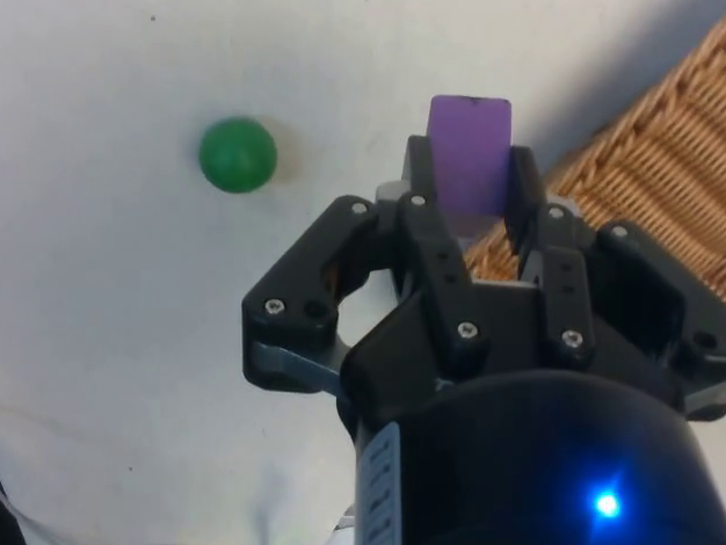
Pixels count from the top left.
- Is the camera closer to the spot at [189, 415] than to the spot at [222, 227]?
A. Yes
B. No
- B
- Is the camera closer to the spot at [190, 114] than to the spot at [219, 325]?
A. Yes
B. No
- A
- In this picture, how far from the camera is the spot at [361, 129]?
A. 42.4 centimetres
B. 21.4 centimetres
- A
